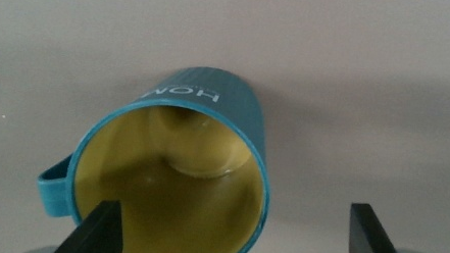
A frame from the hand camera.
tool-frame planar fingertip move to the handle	82 millimetres to the left, then 10 millimetres up
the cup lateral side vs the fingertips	Left
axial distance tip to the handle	8 millimetres
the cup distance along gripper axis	86 millimetres
